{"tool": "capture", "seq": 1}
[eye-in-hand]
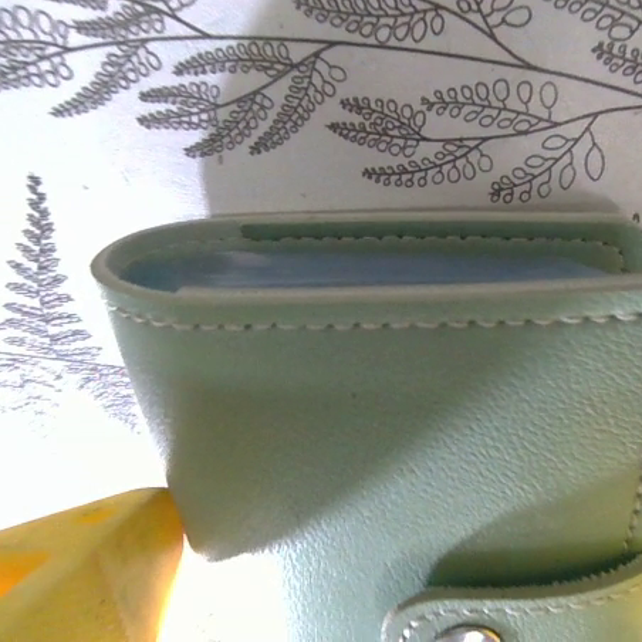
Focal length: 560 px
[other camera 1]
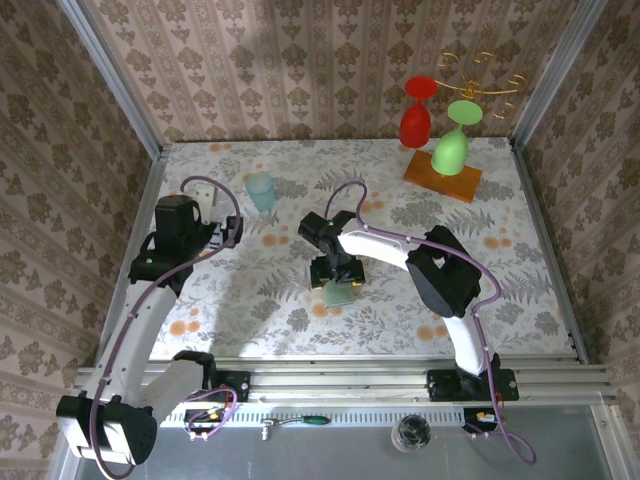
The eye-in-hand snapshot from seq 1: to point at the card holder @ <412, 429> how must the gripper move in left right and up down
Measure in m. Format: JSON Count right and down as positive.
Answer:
{"right_m": 0.000, "down_m": -0.029}
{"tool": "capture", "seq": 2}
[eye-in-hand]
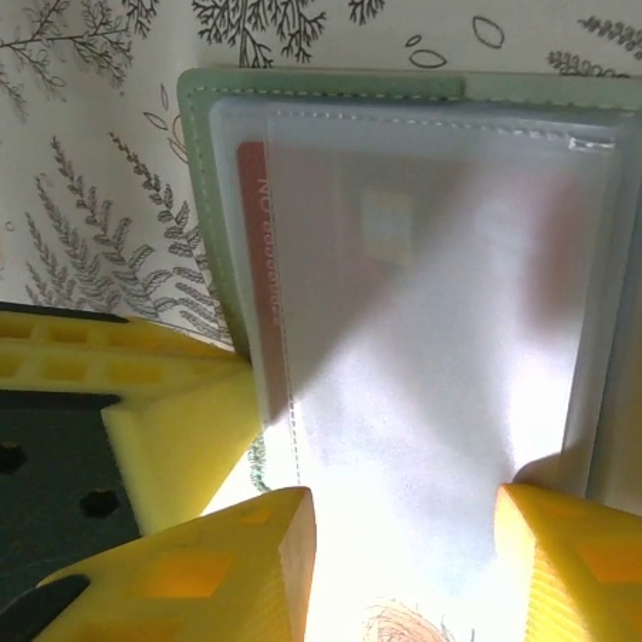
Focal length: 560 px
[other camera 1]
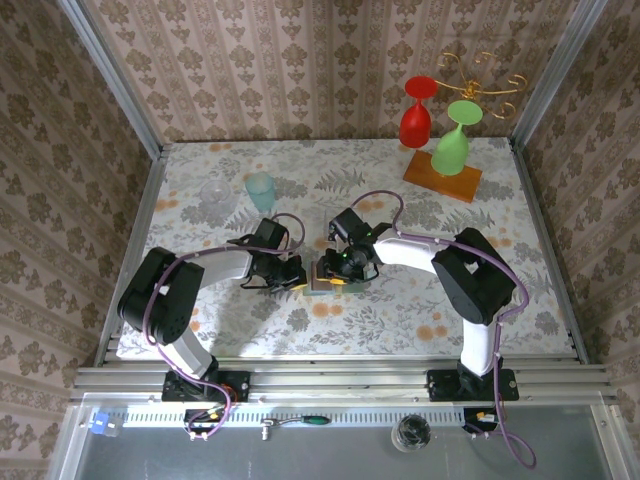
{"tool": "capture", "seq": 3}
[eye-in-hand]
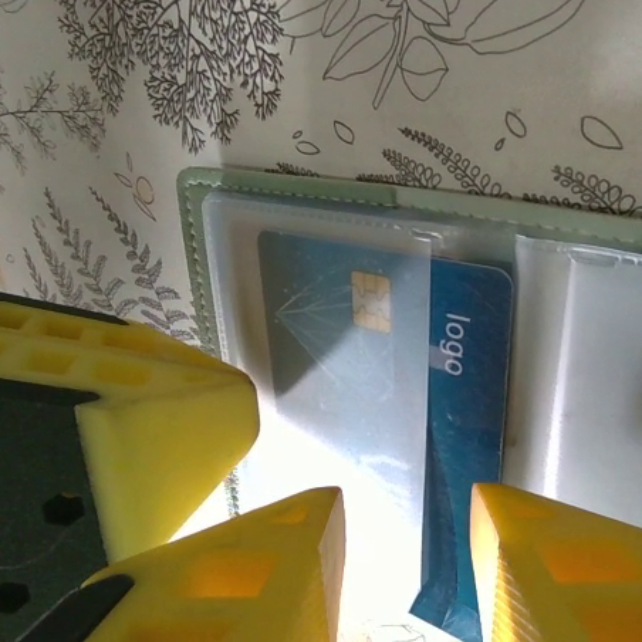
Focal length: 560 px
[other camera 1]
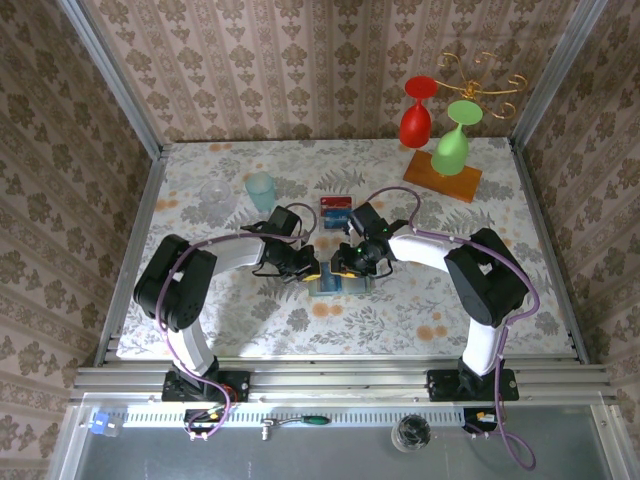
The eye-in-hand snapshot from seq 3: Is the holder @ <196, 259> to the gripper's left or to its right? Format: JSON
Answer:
{"estimate": "left"}
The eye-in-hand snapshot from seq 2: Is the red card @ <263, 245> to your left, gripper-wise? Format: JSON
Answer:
{"estimate": true}
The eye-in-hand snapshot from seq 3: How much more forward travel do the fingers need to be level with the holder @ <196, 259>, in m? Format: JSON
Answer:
{"estimate_m": 0.066}
